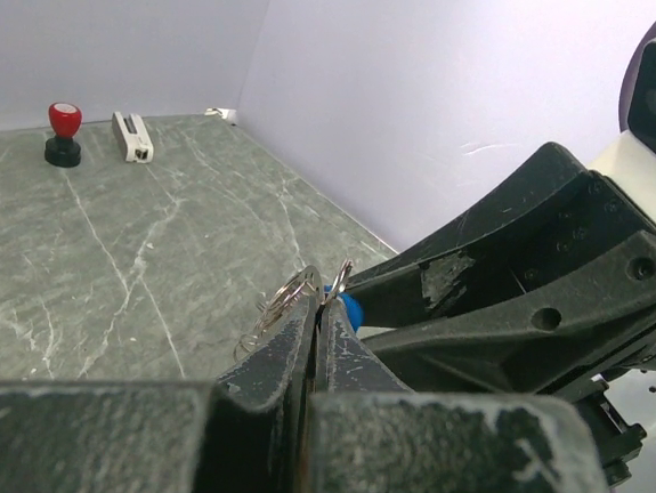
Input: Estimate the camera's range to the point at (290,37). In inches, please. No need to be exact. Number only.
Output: 32
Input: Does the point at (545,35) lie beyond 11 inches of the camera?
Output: yes
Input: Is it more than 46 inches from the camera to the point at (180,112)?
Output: no
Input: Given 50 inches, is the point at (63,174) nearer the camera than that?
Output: yes
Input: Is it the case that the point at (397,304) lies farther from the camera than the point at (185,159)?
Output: no
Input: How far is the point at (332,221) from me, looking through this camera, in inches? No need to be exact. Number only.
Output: 29
